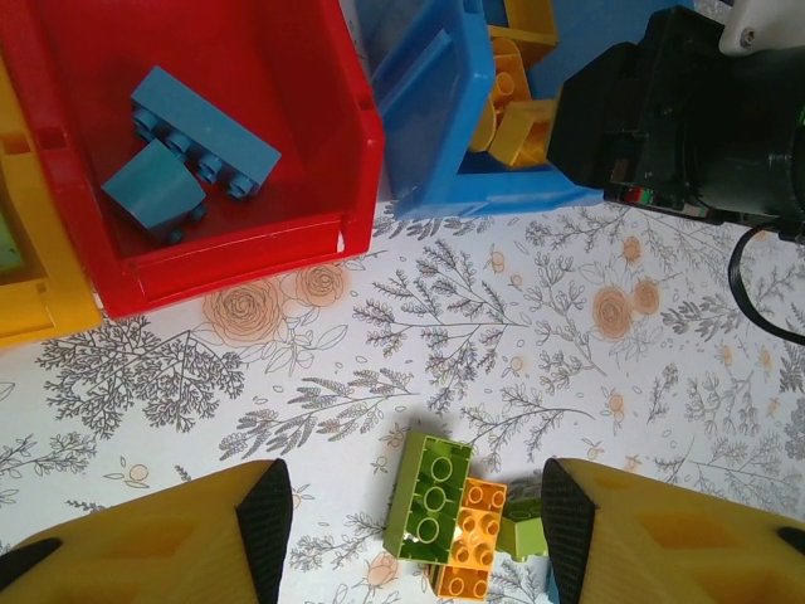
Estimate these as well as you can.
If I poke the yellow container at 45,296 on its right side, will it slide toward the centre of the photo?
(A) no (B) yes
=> A
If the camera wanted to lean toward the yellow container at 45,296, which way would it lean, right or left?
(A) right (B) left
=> B
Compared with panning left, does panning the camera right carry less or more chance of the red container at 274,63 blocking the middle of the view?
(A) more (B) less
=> B
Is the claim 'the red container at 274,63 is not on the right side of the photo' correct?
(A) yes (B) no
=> A
